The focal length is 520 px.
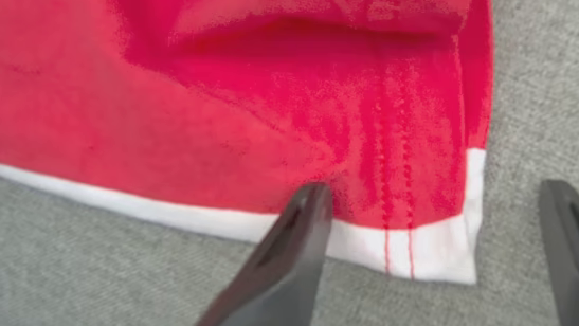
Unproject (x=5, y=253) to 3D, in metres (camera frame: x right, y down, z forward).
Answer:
(-0.062, 0.020, 0.133)

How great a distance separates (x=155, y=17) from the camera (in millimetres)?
124

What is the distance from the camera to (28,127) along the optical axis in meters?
0.129

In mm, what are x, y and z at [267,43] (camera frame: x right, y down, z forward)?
(-4, -25, 112)

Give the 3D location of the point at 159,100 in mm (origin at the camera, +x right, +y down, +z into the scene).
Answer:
(-25, -13, 114)

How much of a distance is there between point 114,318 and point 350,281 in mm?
52

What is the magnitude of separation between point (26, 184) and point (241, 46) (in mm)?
59

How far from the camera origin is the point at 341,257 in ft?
0.346

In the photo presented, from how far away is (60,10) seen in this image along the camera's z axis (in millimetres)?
124

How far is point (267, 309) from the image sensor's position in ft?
0.261

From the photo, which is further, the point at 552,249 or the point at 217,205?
the point at 217,205

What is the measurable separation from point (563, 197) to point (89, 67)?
101 mm

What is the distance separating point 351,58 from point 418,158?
0.025 metres

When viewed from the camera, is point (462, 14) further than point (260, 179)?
No

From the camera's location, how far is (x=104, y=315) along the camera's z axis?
123mm

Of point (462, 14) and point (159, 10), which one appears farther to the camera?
point (159, 10)

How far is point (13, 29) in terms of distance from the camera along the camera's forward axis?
0.417ft

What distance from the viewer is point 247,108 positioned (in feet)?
0.366

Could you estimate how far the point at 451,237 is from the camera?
96 millimetres

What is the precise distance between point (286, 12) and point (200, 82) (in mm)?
27

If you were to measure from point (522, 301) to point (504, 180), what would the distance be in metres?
0.024
